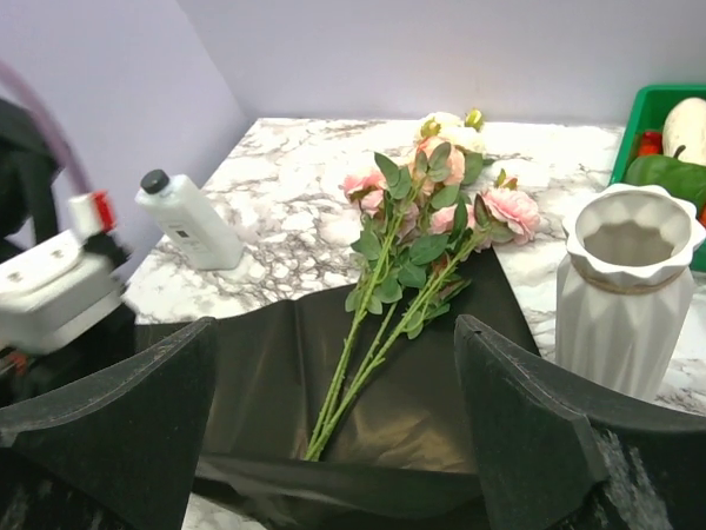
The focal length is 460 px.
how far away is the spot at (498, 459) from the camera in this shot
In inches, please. 4.1 inches.
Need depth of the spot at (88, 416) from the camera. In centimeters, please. 7.6 centimeters.
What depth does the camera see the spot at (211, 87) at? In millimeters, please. 913 millimeters.
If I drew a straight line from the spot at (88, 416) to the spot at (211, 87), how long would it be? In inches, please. 37.3 inches.
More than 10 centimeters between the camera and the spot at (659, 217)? Yes.
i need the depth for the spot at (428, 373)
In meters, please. 0.506 meters.
